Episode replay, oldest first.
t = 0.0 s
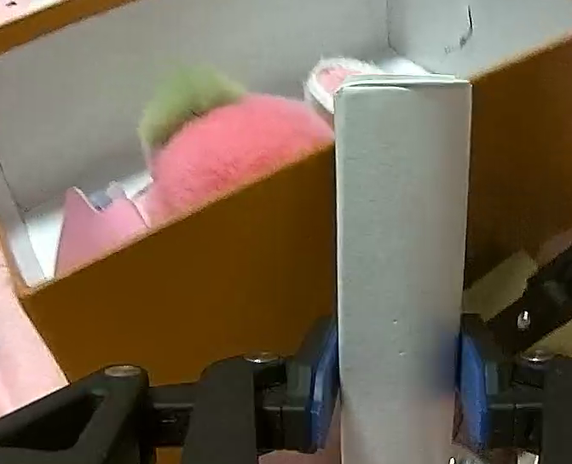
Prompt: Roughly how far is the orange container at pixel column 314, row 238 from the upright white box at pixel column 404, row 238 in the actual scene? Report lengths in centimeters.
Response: Close to 10.1 centimetres.

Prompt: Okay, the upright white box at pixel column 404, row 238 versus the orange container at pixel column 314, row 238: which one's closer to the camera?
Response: The upright white box is closest.

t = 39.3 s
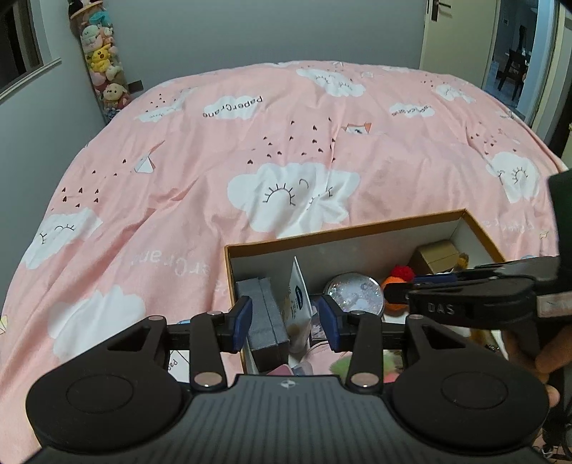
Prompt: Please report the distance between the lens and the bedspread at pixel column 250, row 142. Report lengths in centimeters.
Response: About 56.0 centimetres.

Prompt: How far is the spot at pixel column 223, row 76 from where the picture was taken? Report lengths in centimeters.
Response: It's roughly 82.2 centimetres from the lens.

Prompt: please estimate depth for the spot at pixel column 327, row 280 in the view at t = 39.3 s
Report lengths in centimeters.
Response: About 31.4 centimetres.

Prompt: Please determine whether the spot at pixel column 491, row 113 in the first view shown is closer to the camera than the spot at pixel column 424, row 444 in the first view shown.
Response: No

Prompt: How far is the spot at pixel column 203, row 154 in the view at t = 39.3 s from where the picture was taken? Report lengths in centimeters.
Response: It's about 53.7 centimetres away.

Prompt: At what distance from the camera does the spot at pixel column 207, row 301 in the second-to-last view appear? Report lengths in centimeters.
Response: About 20.7 centimetres.

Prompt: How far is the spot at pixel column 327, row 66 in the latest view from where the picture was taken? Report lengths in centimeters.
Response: 91.8 centimetres.

